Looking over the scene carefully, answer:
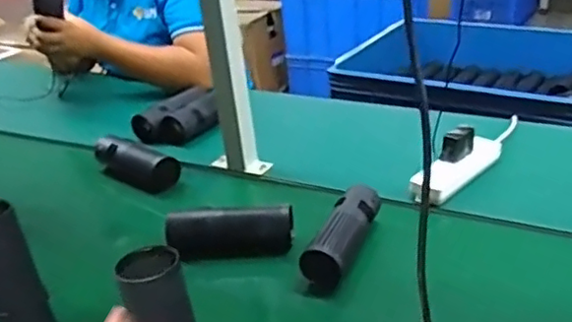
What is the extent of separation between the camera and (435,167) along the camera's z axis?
2.911 feet

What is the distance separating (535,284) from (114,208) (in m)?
0.69

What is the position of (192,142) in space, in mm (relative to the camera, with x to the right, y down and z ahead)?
(-167, -32, 1134)

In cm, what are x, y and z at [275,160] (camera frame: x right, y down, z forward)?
(-2.1, 0.0, 137.3)

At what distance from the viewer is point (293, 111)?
4.508 ft

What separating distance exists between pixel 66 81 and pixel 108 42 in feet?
0.63

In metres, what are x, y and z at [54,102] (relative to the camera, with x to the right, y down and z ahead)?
(-0.512, -0.126, 1.425)

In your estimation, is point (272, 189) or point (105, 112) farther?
point (105, 112)

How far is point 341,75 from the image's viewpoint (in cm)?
142.2

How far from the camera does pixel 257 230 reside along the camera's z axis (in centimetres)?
80.3

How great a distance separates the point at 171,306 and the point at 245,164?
1.596 ft

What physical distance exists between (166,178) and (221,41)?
0.25 meters

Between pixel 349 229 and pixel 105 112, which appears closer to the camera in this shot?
pixel 349 229

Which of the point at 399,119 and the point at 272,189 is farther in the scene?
the point at 399,119

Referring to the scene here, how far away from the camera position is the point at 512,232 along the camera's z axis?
81.0cm

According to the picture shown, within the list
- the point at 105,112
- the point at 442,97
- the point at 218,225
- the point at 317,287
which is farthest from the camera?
the point at 105,112

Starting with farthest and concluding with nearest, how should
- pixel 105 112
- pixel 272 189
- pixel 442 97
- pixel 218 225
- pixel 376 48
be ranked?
pixel 376 48
pixel 105 112
pixel 442 97
pixel 272 189
pixel 218 225

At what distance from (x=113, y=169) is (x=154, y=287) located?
1.852 ft

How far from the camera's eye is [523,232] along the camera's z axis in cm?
80.5

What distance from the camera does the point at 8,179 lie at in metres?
1.18

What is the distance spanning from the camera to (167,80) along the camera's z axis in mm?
1397

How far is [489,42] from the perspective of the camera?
1651mm

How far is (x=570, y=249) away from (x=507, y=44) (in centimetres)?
98.4
